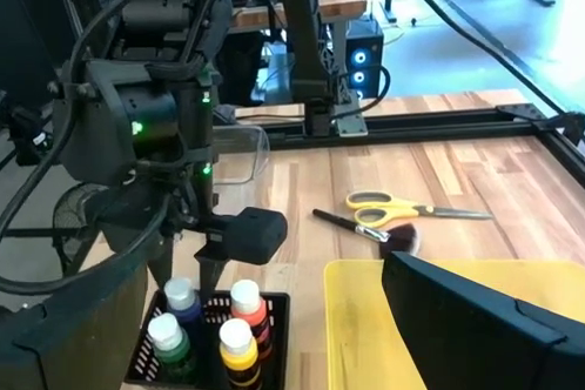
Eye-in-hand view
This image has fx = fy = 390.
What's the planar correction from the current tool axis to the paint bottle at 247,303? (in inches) Left by 0.1 inches, then down by 6.0 inches
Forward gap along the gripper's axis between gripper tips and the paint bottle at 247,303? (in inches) About 8.2 inches
